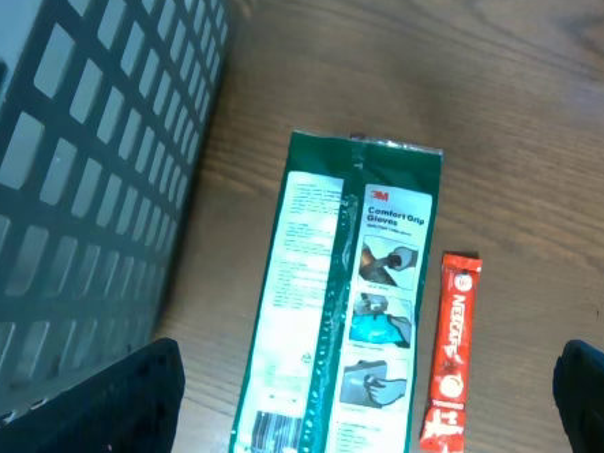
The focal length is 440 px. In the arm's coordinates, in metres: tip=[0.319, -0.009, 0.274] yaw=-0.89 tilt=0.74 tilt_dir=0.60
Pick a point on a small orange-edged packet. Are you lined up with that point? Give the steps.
Small orange-edged packet: at (442, 425)
Spot straight below the gripper: (337, 341)
Gap right in the image ~ 0.084 m
Gap up in the image ~ -0.062 m
Image right, in the arm's axes = (cos(yaw), sin(yaw)) = (cos(-0.89), sin(-0.89)) = (0.629, -0.777)
Image up, in the arm's axes = (-sin(yaw), cos(yaw)) = (0.777, 0.629)
Move = gap right * image right + gap up * image up = 0.084 * (0.629, -0.777) + (-0.062) * (0.777, 0.629) = (0.005, -0.104) m
Target = tip + move = (0.319, -0.009) + (0.005, -0.104) = (0.324, -0.113) m
Distance to move = sqrt(0.005**2 + (-0.104)**2) = 0.104 m
Lined up (within 0.02 m)? 0.104 >= 0.02, so no
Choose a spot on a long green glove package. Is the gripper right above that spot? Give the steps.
Long green glove package: at (327, 386)
Spot straight below the gripper: (337, 341)
Gap right in the image ~ -0.006 m
Gap up in the image ~ -0.033 m
Image right, in the arm's axes = (cos(yaw), sin(yaw)) = (cos(-0.89), sin(-0.89)) = (0.629, -0.777)
Image up, in the arm's axes = (-sin(yaw), cos(yaw)) = (0.777, 0.629)
Move = gap right * image right + gap up * image up = -0.006 * (0.629, -0.777) + (-0.033) * (0.777, 0.629) = (-0.029, -0.016) m
Target = tip + move = (0.319, -0.009) + (-0.029, -0.016) = (0.290, -0.025) m
Distance to move = sqrt((-0.029)**2 + (-0.016)**2) = 0.033 m
Lined up (within 0.02 m)? 0.033 >= 0.02, so no
